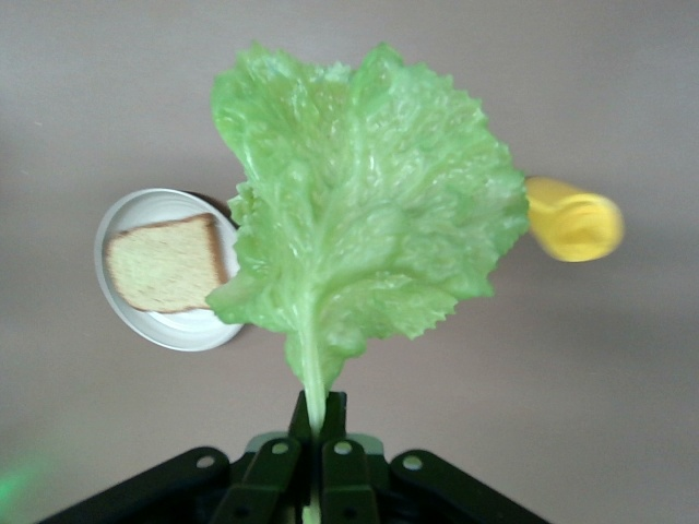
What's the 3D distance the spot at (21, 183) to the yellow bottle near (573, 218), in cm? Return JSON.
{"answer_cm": 61.7}
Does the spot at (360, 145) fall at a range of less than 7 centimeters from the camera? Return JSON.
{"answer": false}
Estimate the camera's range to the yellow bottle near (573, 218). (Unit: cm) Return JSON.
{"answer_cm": 27.6}
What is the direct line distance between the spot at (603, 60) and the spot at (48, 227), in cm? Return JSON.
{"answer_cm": 64.8}
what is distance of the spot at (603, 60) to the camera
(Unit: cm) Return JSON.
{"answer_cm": 37.5}
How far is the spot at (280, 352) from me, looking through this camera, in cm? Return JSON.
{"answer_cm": 52.3}
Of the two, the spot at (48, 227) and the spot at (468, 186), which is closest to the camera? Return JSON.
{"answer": "spot at (468, 186)"}
